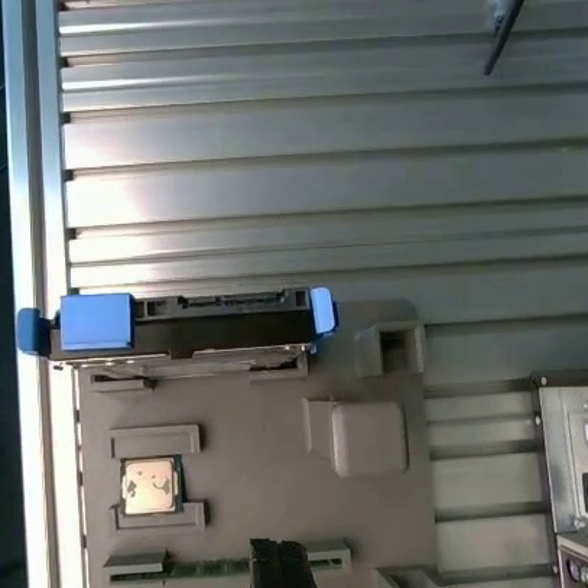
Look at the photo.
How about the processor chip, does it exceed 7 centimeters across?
no
